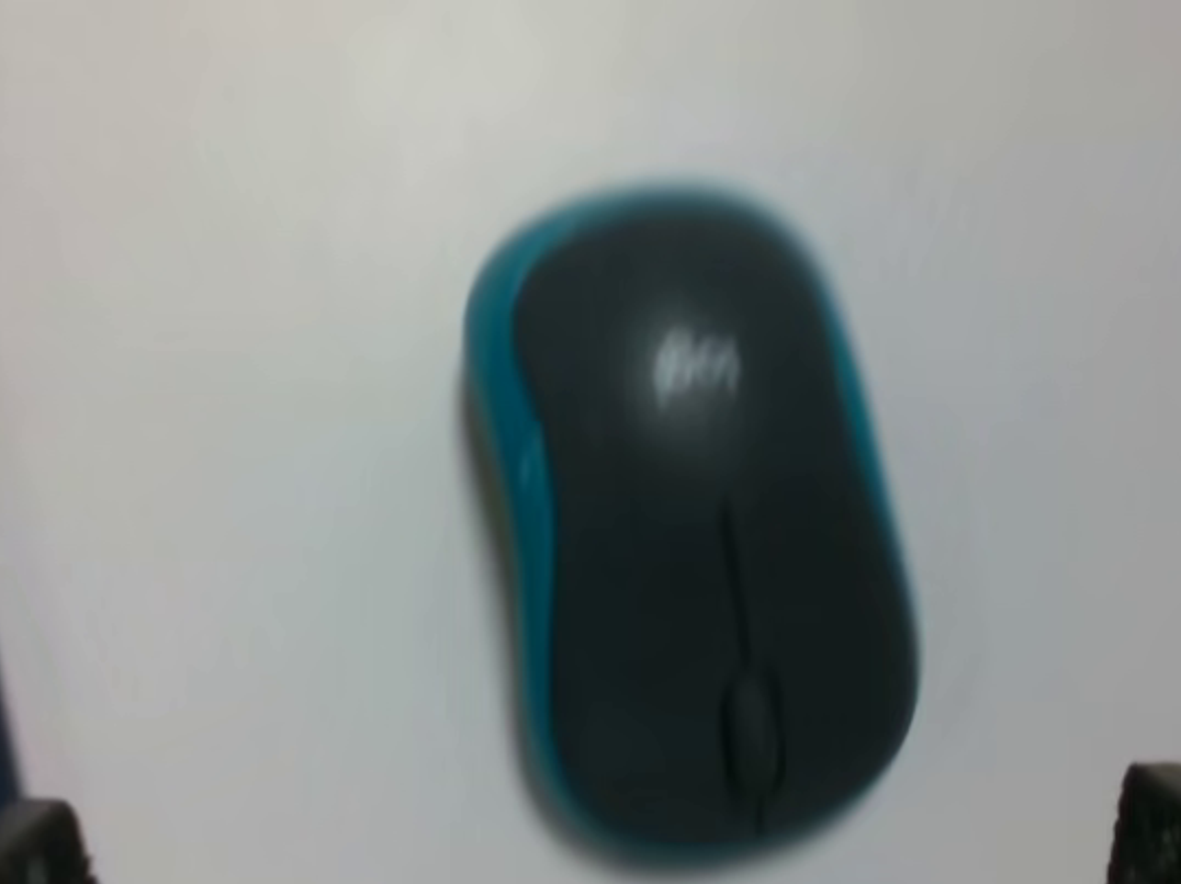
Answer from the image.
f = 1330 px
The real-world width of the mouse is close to 5.2 centimetres.
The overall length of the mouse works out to 9.2 centimetres.
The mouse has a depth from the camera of 17.3 centimetres.
